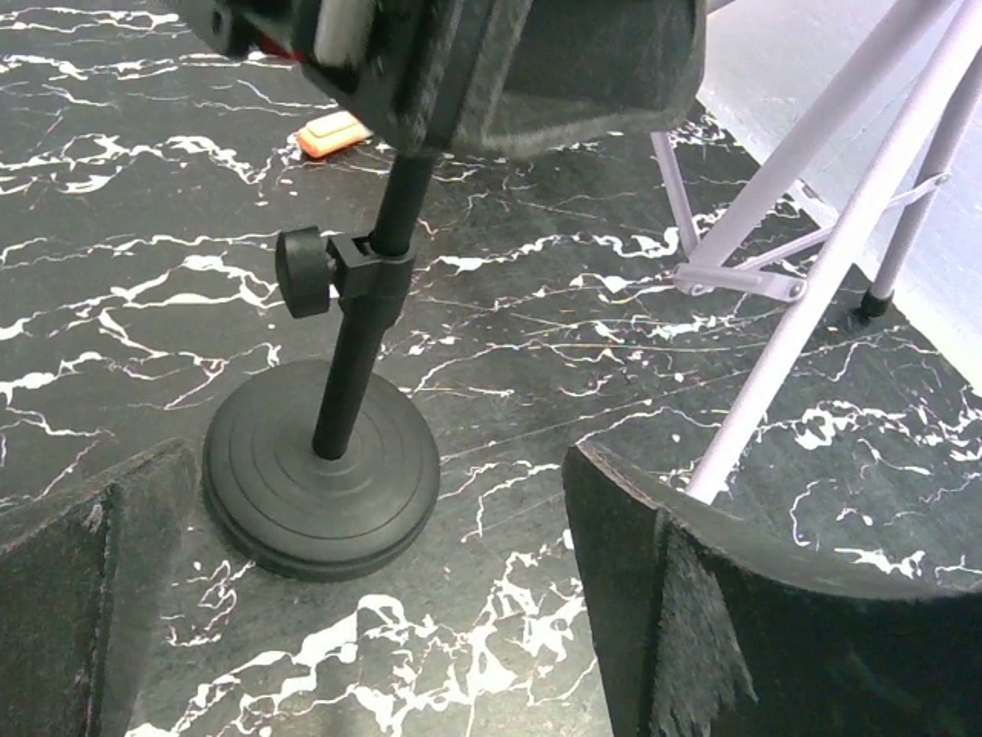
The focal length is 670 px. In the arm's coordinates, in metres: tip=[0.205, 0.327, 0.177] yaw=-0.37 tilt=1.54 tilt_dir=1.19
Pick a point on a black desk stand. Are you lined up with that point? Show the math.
Black desk stand: at (321, 484)
Going straight down, the gripper lands at: (297, 655)
Error right in the image: about 0.002 m
Error up in the image: about 0.067 m
Image right, in the arm's axes = (cos(yaw), sin(yaw)) = (cos(-0.37), sin(-0.37)) = (0.932, -0.362)
Image up, in the arm's axes = (-sin(yaw), cos(yaw)) = (0.362, 0.932)
Move = error right * image right + error up * image up = 0.002 * (0.932, -0.362) + 0.067 * (0.362, 0.932) = (0.026, 0.062) m
Goal = tip + move = (0.205, 0.327) + (0.026, 0.062) = (0.231, 0.389) m
Length of the move = sqrt(0.026^2 + 0.062^2) = 0.067 m
Lined up (within 0.02 m)? 0.067 >= 0.02, so no
